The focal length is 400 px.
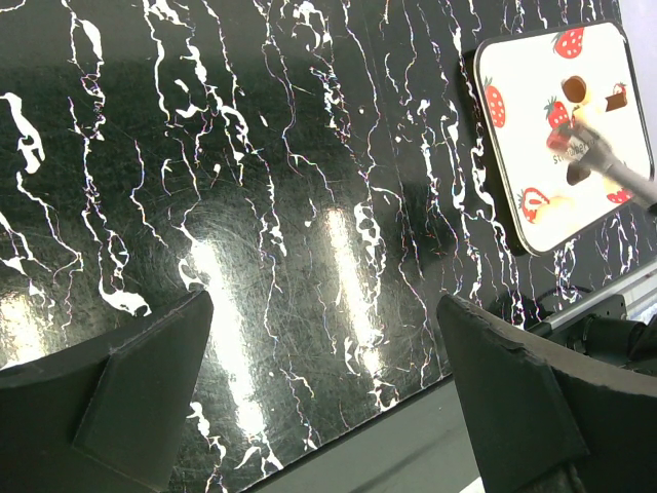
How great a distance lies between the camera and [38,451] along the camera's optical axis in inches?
2.48

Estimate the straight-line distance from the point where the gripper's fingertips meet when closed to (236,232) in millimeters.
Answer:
196

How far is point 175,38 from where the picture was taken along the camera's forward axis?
12.14 inches

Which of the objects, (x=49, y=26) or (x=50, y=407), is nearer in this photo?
(x=50, y=407)

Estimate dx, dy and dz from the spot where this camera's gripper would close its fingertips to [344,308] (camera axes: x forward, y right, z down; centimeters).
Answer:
(22.5, 1.5, 3.5)

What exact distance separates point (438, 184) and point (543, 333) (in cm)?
24.9

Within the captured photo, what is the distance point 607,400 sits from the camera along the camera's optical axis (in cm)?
6.0

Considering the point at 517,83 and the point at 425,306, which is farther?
the point at 517,83

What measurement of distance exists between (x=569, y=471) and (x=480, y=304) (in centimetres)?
41.0

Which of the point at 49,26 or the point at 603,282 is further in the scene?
the point at 603,282

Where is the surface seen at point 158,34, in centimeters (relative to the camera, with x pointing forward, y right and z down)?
(30.3, -13.1, -16.5)

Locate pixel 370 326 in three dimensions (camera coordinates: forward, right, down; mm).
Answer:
(387, 39, 73)

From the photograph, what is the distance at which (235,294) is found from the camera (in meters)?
0.325

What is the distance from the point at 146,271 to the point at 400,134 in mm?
275

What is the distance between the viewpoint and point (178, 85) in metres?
0.309

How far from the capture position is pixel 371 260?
0.389m

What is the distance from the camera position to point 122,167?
289mm

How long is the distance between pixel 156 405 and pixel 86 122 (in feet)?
0.827

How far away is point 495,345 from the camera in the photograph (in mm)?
100

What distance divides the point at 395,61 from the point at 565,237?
318 millimetres

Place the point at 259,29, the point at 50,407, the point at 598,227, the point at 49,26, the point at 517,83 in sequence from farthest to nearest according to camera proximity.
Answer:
the point at 598,227 → the point at 517,83 → the point at 259,29 → the point at 49,26 → the point at 50,407

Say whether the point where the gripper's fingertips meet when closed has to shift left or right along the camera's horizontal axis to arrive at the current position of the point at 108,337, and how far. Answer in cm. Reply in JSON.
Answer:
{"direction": "left", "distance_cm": 5.1}

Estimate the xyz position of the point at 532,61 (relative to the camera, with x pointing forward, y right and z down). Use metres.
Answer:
(0.510, 0.261, -0.244)

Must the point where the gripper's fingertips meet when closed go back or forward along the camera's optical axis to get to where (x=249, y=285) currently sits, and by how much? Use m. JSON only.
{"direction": "forward", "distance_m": 0.182}

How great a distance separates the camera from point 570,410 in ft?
0.228

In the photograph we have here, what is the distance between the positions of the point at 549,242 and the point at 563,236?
0.032 m

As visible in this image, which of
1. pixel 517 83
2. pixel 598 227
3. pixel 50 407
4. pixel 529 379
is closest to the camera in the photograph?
pixel 50 407
